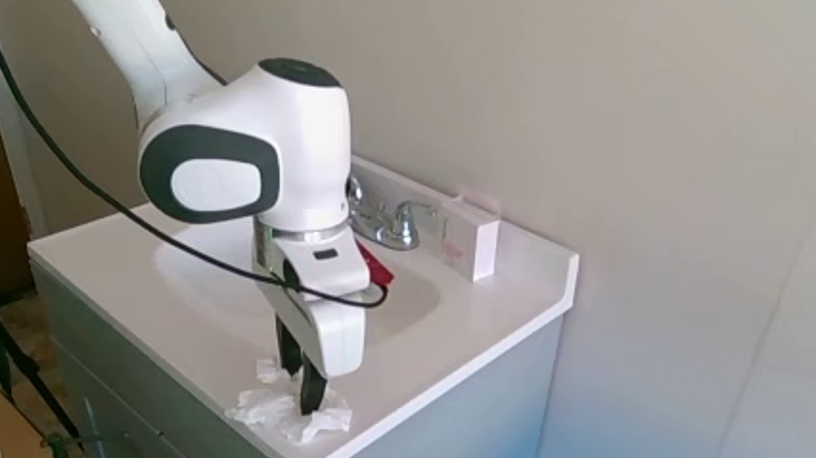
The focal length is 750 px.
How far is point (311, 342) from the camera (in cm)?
69.1
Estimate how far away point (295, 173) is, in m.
0.626
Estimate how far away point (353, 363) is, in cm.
68.5
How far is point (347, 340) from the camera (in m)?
0.669
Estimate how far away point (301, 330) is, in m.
0.709
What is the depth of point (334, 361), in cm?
67.3
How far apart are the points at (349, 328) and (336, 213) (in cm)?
10.3
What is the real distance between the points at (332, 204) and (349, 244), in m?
0.041
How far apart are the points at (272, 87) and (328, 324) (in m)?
0.200
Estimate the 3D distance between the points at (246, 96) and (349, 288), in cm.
17.8
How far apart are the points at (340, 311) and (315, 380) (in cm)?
12.3
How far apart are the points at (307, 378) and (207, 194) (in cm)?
22.2
